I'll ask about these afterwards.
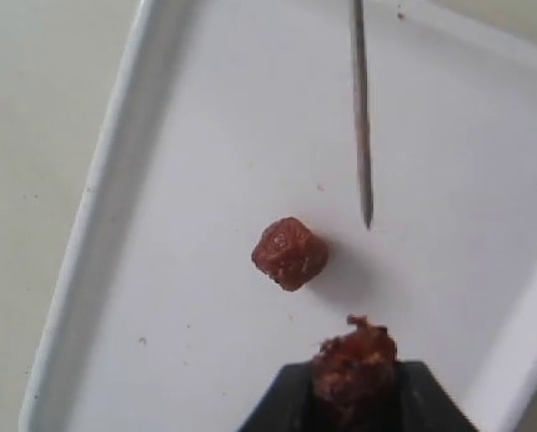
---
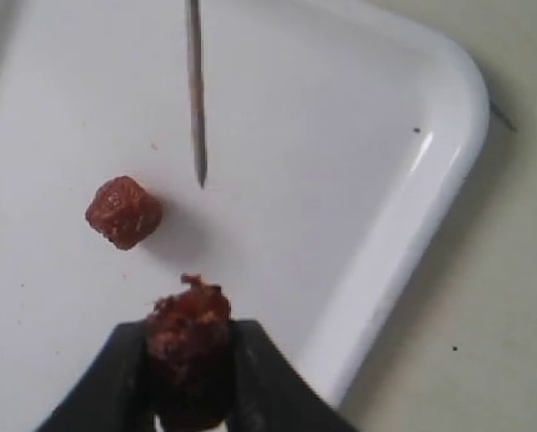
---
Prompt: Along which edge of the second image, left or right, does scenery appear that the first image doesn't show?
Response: Right.

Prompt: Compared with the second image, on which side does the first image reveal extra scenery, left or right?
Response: Left.

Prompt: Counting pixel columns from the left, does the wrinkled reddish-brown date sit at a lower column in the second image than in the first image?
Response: Yes.

